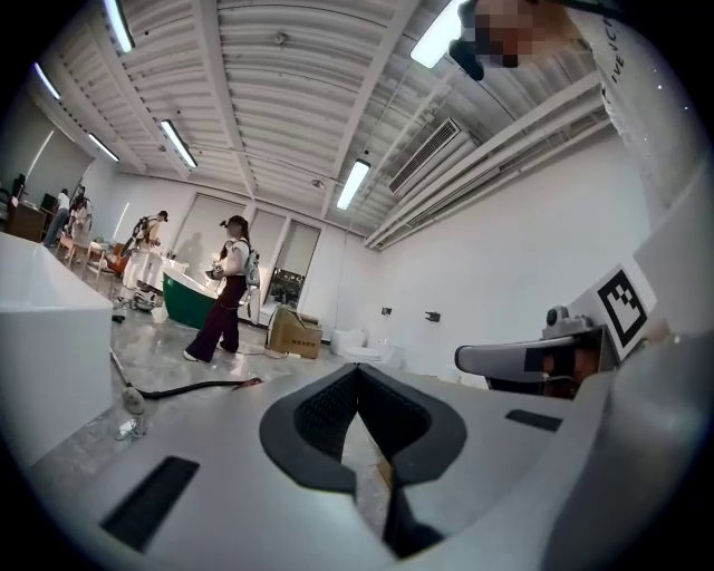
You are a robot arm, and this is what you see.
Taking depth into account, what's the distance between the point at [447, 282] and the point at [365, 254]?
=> About 248 centimetres
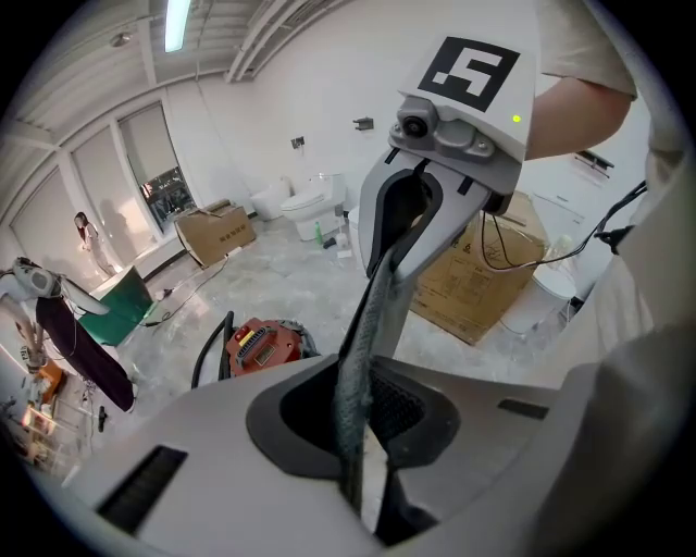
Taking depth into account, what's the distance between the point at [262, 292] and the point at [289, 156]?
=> About 218 centimetres
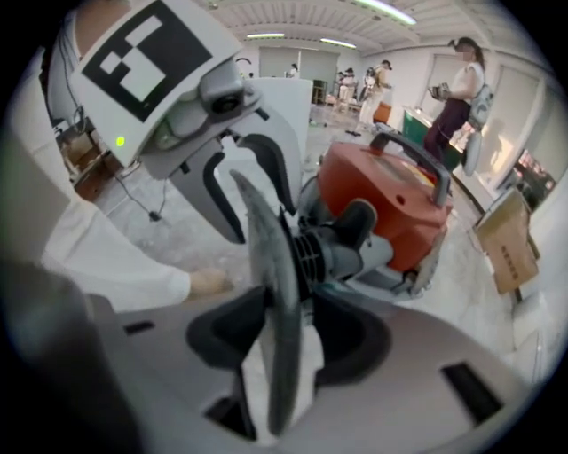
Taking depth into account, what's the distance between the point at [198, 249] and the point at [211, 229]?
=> About 12 centimetres
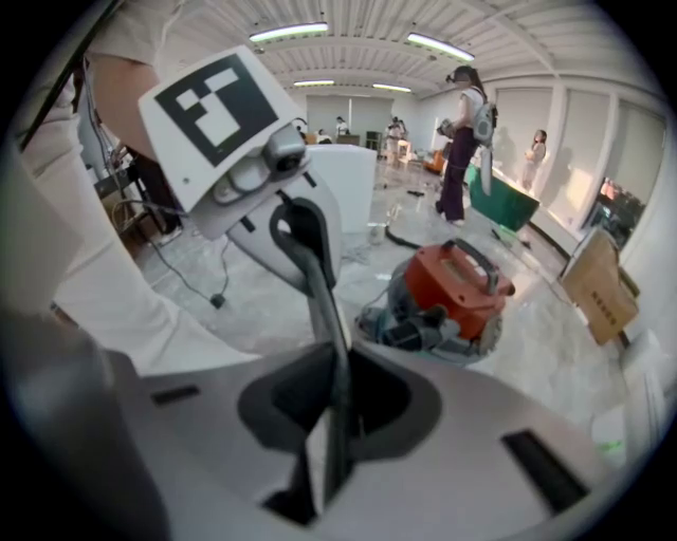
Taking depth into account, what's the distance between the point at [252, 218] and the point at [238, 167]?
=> About 4 centimetres
